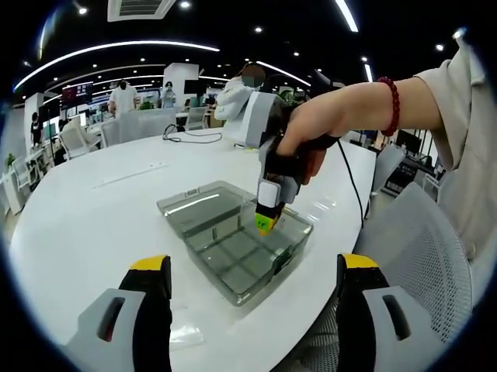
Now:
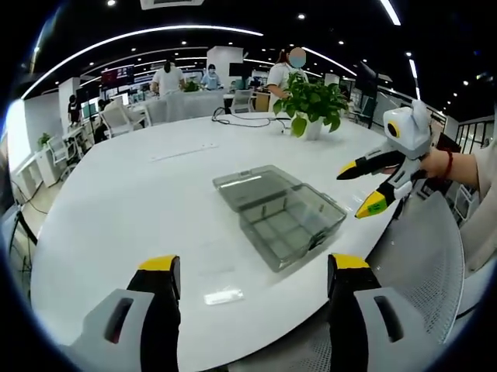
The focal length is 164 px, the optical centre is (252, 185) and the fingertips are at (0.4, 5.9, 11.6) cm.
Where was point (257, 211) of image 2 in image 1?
[206, 235]
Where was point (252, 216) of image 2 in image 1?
[200, 243]
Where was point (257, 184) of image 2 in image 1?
[207, 204]
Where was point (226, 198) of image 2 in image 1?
[171, 223]
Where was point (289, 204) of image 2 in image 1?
[244, 223]
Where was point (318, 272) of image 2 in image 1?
[290, 299]
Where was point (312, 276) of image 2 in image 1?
[282, 306]
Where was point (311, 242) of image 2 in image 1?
[275, 266]
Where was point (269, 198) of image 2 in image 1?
[220, 218]
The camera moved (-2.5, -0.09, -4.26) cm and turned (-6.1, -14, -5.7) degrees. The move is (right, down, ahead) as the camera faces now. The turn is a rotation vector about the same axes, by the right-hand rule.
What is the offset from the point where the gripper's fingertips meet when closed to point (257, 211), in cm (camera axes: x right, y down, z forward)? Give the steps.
Match in image 1: (206, 235)
Lens distortion: too large to triangulate
Estimated depth ≈ 29.4 cm
Right of the camera = (x − centre x) × depth ÷ focal length = (257 − 252) × 29.4 ÷ 164 = 0.9 cm
Down from the camera = (y − centre y) × depth ÷ focal length = (211 − 185) × 29.4 ÷ 164 = 4.7 cm
Offset = (right, down, depth) − fingertips = (0.9, 4.7, 29.4) − (0.4, 5.9, 11.6) = (0.5, -1.2, 17.8) cm
Would closing now pinch that exact spot? no
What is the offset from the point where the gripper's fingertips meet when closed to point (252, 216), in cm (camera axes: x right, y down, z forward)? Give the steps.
Match in image 1: (200, 243)
Lens distortion: too large to triangulate
Estimated depth ≈ 29.3 cm
Right of the camera ≈ 0.1 cm
Down from the camera ≈ 5.7 cm
Offset = (right, down, depth) − fingertips = (0.1, 5.7, 29.3) − (0.4, 5.9, 11.6) = (-0.3, -0.2, 17.7) cm
Would closing now pinch that exact spot? no
